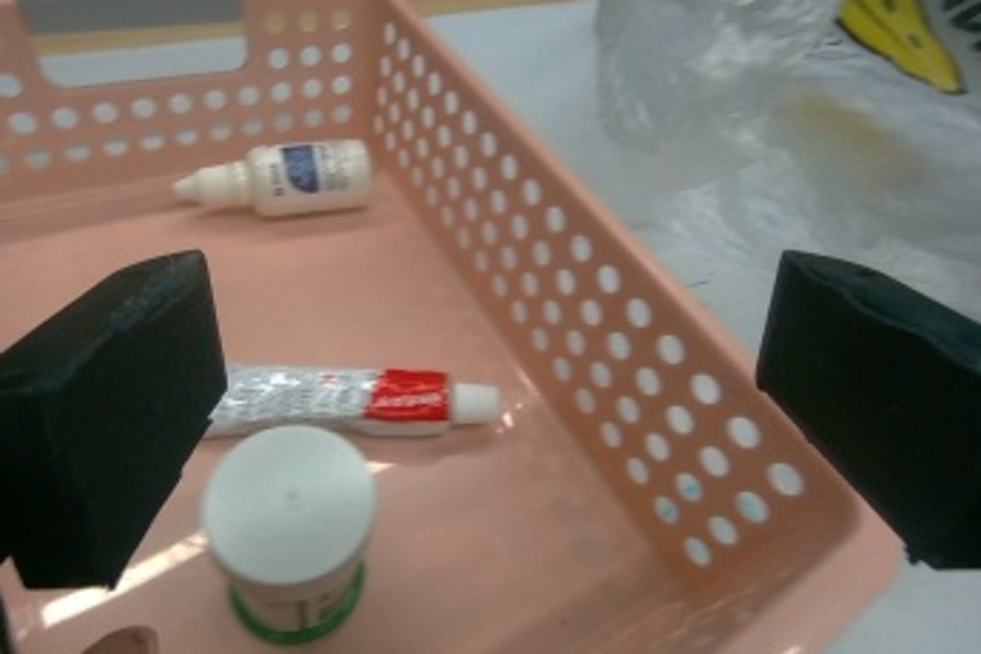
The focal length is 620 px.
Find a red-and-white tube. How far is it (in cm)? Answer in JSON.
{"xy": [348, 399], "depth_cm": 21.2}
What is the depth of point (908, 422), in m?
0.070
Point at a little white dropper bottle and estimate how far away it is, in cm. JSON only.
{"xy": [280, 177], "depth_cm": 26.7}
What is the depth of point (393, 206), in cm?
30.4
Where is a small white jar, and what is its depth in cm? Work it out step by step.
Pixel: (288, 535)
Endpoints: (206, 535), (371, 535)
Size in the image = 371 − 206 = 165 px
Actual size ≈ 3.7 cm
Distance = focal length × actual size / size in the image = 620 × 3.7 / 165 = 13.9 cm
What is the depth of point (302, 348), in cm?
24.2
